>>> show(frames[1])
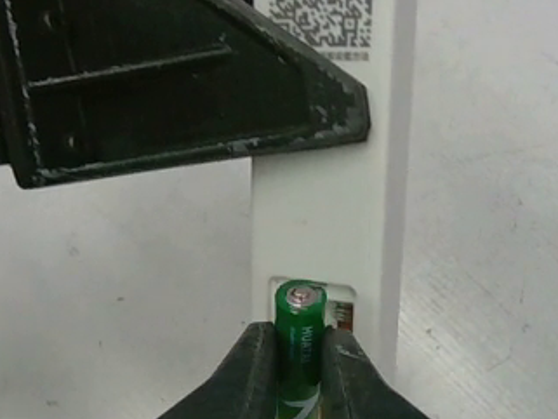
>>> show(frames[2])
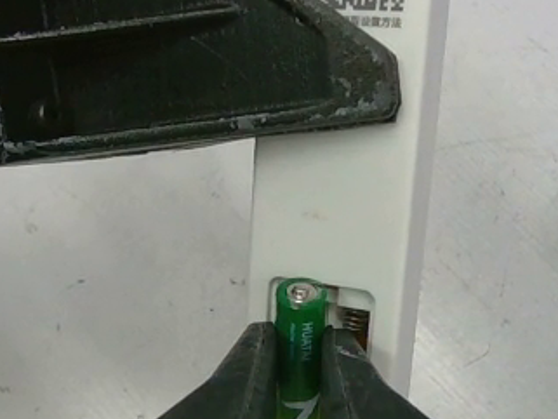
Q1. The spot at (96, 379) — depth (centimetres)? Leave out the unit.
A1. 41.1

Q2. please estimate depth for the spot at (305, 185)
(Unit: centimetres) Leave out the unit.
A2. 14.0

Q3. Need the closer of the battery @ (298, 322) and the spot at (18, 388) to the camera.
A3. battery @ (298, 322)

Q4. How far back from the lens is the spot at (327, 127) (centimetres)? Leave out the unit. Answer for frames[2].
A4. 13.3

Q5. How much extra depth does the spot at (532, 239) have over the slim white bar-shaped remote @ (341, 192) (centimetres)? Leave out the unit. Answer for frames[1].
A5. 25.8

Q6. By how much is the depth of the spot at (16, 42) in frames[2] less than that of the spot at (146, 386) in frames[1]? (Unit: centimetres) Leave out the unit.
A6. 29.2

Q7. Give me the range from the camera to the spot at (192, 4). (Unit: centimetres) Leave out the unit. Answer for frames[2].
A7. 13.7

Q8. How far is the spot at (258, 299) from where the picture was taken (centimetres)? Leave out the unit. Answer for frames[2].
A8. 14.7

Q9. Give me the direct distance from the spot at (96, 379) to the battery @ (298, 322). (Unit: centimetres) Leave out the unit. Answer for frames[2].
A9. 30.5

